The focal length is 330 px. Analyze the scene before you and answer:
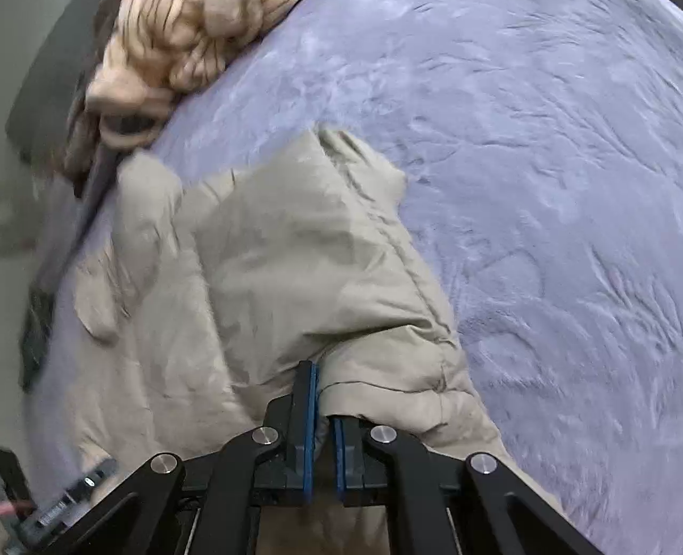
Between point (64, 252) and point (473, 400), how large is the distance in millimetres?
842

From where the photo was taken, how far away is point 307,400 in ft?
0.29

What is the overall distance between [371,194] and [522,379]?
104 mm

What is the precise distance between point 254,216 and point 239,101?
192 millimetres

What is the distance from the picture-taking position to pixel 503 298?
0.13 meters

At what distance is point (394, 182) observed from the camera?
15.9 cm

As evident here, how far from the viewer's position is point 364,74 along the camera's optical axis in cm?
19.9

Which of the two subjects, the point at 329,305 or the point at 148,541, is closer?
the point at 148,541

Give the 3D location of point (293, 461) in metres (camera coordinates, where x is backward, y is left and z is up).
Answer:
(-0.068, 0.011, -0.044)

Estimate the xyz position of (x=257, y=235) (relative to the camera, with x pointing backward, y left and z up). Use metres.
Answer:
(-0.165, 0.043, 0.022)

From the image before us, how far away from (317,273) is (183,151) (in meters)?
0.31

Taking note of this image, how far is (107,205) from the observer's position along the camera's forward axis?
0.48 m

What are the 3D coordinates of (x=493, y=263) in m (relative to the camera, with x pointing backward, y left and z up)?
(-0.135, -0.068, 0.006)

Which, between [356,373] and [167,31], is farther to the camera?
[167,31]

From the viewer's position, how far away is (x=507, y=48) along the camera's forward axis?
5.65 inches

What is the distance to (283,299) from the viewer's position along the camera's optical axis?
0.14 meters

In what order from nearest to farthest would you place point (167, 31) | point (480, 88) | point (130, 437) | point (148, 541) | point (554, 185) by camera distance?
point (148, 541) < point (554, 185) < point (480, 88) < point (130, 437) < point (167, 31)

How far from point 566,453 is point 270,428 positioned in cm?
11.7

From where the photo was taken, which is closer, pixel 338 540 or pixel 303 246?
pixel 338 540

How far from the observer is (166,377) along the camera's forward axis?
16.8 centimetres

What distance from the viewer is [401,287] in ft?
0.40

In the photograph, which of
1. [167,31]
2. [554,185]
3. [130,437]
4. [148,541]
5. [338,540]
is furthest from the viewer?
[167,31]

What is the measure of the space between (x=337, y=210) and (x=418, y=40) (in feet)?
0.50
